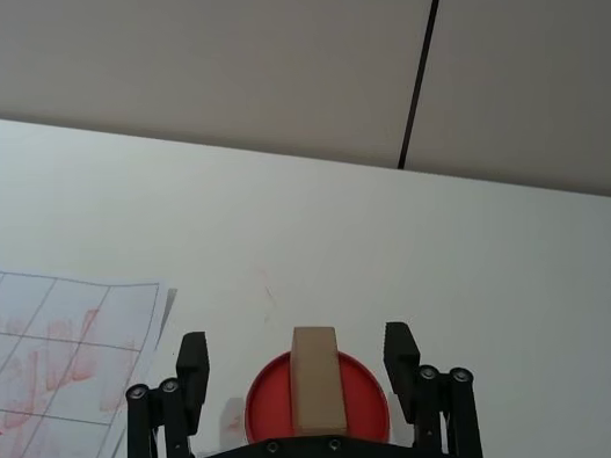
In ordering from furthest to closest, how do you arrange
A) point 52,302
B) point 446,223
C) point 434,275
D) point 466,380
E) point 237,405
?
point 446,223
point 434,275
point 52,302
point 237,405
point 466,380

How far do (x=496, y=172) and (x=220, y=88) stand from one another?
221 mm

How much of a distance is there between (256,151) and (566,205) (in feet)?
0.78

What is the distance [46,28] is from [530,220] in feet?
1.26

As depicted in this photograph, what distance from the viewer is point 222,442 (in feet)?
0.70

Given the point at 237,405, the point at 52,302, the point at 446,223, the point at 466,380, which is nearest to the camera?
the point at 466,380

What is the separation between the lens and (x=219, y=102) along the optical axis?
355 millimetres

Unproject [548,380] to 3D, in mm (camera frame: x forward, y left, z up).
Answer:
(247, -129, -80)

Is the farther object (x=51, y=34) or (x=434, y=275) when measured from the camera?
(x=51, y=34)

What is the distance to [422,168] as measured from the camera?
0.36 meters

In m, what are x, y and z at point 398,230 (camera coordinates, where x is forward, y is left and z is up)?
(0.316, -0.063, -0.001)

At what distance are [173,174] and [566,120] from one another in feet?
0.92

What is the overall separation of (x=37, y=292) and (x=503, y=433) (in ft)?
0.88

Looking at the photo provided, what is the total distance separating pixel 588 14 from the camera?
0.27m

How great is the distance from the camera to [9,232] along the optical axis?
297 millimetres

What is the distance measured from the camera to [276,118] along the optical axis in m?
0.36

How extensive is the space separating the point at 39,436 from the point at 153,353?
0.06 metres

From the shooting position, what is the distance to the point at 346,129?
35.3 centimetres

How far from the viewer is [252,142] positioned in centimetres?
37.5

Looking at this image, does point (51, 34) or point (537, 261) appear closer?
point (537, 261)

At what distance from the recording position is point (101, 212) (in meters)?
0.32

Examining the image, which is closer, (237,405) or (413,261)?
(237,405)

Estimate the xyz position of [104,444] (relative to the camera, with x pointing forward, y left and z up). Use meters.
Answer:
(0.209, 0.094, -0.101)
